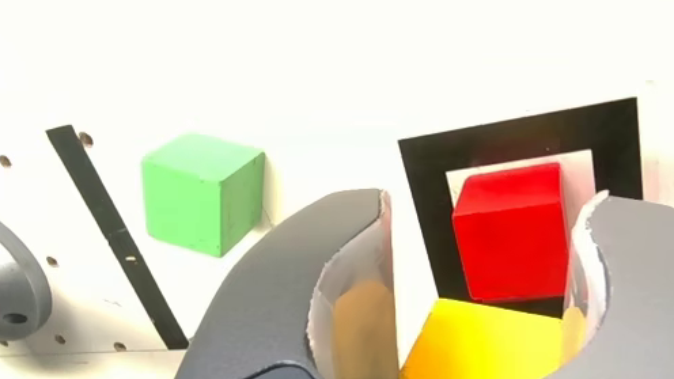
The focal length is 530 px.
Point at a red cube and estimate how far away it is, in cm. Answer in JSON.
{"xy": [508, 215], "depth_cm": 19.4}
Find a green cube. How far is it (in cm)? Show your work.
Location: (200, 181)
Edges: (144, 191), (262, 198)
Span in the image = √((262 - 144)² + (198 - 191)²) = 118 px
Actual span ≈ 5.3 cm
Depth = focal length · actual span / span in the image = 530 · 5.3 / 118 = 23.8 cm
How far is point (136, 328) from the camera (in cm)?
34.1
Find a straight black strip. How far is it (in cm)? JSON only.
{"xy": [64, 140], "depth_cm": 28.2}
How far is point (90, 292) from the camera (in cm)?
33.6
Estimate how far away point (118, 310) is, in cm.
33.7
